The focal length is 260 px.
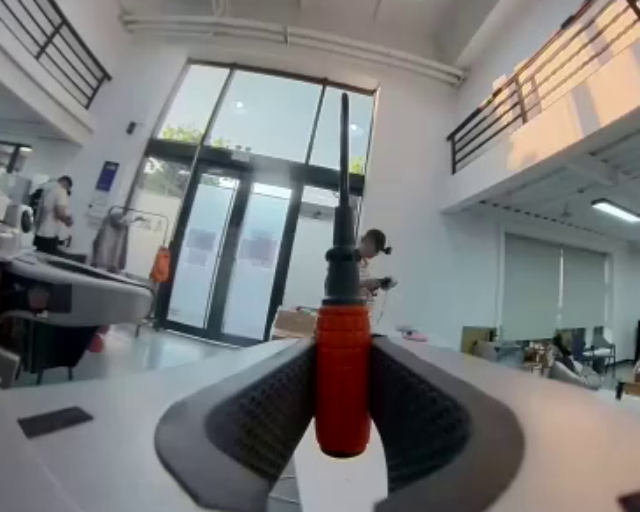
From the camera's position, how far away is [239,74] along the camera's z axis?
12.428 feet

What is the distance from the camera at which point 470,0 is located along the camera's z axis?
255.4 cm

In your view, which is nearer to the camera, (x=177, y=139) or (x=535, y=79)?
(x=535, y=79)

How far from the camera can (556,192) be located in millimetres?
2672

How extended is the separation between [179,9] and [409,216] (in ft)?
18.070

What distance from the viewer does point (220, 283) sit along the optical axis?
146.87 inches

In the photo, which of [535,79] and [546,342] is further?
[546,342]

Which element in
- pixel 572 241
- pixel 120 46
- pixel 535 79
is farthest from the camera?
pixel 572 241

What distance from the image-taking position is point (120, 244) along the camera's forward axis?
11.269 ft

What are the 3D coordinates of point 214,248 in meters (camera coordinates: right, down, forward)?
(-1.516, -0.084, 3.737)

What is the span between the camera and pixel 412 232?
11.882 feet

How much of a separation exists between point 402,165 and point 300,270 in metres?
2.155

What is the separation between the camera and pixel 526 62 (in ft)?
6.241

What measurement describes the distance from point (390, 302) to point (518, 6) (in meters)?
4.455

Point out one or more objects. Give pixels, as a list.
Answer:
- red handle (341, 376)

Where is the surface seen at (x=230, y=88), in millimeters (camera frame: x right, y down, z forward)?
(-1569, -2731, 3770)

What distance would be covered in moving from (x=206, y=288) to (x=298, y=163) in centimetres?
226.0

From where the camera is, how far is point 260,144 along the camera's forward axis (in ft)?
12.353
